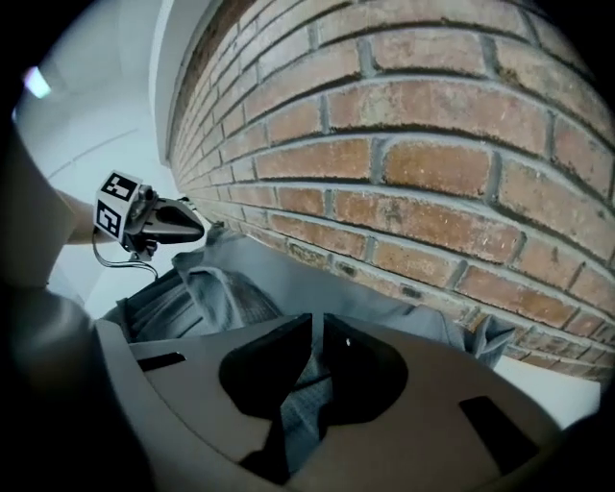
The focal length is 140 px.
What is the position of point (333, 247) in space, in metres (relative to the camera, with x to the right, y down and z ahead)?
(0.031, 0.003, 0.243)

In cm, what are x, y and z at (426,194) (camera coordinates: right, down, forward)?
(11.4, -5.2, 12.4)

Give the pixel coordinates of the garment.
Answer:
(280, 274)

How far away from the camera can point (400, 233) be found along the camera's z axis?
6.38 inches

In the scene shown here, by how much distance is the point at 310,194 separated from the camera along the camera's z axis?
218mm

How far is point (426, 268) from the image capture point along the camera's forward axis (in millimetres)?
158

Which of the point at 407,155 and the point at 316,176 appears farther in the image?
the point at 316,176

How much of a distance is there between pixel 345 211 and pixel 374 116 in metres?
0.12

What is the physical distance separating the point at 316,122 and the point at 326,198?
0.340 ft

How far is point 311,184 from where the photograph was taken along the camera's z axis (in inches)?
8.20

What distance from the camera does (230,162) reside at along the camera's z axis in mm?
323

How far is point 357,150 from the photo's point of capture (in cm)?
14.4

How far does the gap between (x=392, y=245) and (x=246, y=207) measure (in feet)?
1.20

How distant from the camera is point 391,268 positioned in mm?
192

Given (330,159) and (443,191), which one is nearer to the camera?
(443,191)

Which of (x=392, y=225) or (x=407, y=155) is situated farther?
(x=392, y=225)

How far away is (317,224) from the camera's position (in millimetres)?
241

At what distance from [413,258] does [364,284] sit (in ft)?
0.33
